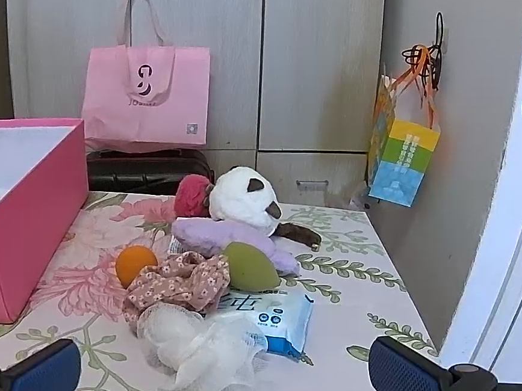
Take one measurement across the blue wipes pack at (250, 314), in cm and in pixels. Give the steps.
Real size ≈ 7.7 cm
Opposite edges: (218, 306), (307, 328)
Size in the image = √((307 - 218)² + (328 - 306)²) = 92 px
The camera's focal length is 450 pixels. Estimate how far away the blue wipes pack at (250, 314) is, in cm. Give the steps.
Depth = focal length · real size / size in the image = 450 · 7.7 / 92 = 37.7 cm
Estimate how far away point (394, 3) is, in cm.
107.9
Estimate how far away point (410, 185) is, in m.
0.890
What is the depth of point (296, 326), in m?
0.358
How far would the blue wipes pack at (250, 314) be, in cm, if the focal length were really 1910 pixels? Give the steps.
Depth = focal length · real size / size in the image = 1910 · 7.7 / 92 = 159.9 cm
